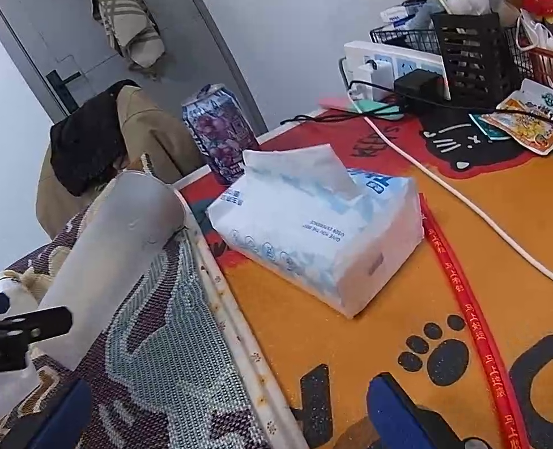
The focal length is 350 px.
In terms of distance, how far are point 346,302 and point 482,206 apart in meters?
0.146

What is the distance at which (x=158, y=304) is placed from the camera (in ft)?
0.903

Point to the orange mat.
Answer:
(531, 205)

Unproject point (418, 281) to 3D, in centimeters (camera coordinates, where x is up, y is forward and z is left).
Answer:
(-3.4, 21.3, -9.4)

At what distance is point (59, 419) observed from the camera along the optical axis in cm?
7.1

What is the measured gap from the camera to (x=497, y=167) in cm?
27.2

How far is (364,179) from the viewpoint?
0.674ft

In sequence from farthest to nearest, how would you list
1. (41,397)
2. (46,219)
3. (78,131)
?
(46,219) → (78,131) → (41,397)

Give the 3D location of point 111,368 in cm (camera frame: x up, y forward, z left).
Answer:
(-11.1, 23.3, 12.8)

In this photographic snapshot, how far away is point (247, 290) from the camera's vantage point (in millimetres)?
262

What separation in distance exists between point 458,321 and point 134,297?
0.267 m

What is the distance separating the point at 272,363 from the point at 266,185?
0.119 meters

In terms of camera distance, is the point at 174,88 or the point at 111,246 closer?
the point at 111,246

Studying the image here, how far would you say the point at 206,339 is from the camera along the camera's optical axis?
0.732 feet

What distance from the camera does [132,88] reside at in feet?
2.565

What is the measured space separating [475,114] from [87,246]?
43.9cm

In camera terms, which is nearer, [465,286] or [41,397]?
[465,286]

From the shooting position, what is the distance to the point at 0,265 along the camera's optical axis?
1417 millimetres
